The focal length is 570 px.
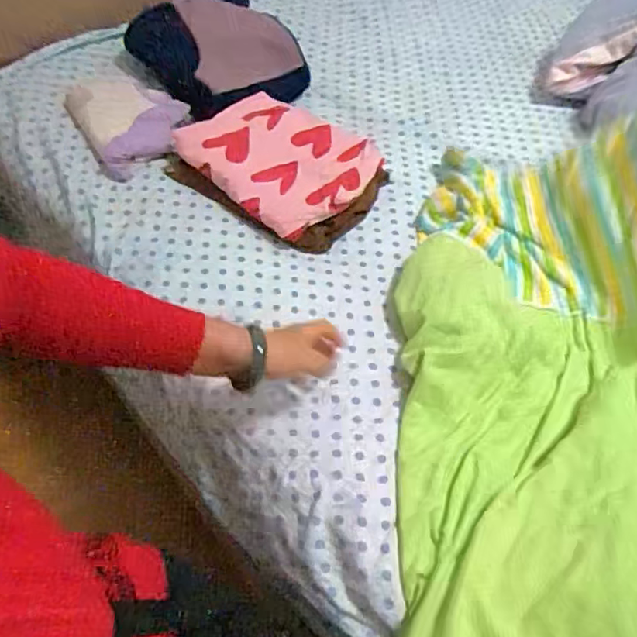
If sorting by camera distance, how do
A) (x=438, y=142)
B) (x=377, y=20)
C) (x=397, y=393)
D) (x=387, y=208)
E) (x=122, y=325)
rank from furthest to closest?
(x=377, y=20) → (x=438, y=142) → (x=387, y=208) → (x=397, y=393) → (x=122, y=325)

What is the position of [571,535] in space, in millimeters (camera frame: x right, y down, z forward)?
(235, 202, 532)

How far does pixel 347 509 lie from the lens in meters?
0.600

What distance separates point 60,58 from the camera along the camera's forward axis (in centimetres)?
102.7

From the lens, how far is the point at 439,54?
123.5 cm

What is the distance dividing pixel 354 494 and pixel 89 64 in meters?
0.881

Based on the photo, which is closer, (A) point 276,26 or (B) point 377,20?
(A) point 276,26

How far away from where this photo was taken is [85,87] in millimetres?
984

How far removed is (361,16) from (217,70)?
0.416 meters

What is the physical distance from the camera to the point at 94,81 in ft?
3.259

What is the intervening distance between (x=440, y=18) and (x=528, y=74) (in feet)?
0.798

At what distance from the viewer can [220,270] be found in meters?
0.780

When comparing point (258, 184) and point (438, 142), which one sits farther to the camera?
point (438, 142)

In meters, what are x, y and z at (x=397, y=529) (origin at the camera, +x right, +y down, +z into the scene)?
(0.082, 0.219, 0.595)

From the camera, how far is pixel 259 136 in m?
0.879

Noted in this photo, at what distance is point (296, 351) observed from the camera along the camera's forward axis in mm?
577

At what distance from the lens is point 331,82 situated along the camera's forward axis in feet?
3.687

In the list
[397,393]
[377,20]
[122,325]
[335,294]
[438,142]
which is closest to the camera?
[122,325]

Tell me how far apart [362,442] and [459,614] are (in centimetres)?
19.8

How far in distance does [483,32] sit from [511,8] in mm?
88

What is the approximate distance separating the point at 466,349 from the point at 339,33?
2.814ft

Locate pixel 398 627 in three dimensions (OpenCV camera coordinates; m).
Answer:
(0.077, 0.298, 0.552)

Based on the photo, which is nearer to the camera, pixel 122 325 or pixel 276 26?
pixel 122 325
